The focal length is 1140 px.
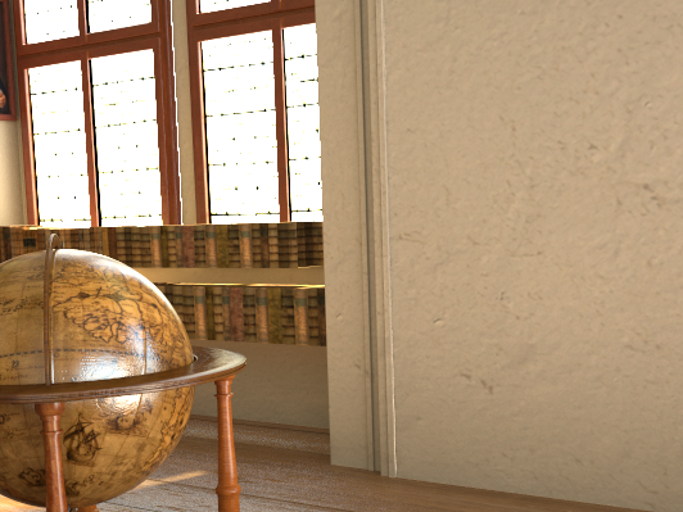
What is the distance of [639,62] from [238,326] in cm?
319

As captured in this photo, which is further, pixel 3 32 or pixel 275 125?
pixel 3 32

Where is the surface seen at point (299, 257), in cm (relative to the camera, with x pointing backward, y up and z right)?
(-743, -1, -27)

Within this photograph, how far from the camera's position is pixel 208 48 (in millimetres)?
8287

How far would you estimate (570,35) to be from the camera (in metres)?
5.59

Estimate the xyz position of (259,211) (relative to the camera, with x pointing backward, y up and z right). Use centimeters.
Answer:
(-808, 31, -57)

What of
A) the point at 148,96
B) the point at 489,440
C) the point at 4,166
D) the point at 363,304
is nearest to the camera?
the point at 489,440

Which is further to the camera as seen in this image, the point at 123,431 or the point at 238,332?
the point at 238,332

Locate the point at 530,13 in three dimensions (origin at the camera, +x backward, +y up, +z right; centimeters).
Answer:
(-571, 118, 92)

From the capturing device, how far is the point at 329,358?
666cm

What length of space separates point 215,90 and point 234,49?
33 centimetres

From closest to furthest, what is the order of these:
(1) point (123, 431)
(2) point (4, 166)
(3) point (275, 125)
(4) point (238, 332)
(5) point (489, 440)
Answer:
(1) point (123, 431)
(5) point (489, 440)
(4) point (238, 332)
(3) point (275, 125)
(2) point (4, 166)

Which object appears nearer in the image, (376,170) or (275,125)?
(376,170)

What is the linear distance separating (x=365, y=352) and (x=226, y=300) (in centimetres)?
135

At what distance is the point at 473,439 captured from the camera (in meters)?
6.00

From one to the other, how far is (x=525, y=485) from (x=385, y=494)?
732 millimetres

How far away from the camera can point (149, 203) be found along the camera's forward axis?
8.73 metres

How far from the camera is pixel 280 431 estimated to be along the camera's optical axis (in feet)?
25.5

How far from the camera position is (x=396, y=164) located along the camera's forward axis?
20.4 ft

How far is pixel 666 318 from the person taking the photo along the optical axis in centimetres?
535

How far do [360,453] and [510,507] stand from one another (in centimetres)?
123

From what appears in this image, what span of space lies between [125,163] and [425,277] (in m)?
3.55

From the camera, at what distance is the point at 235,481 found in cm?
408
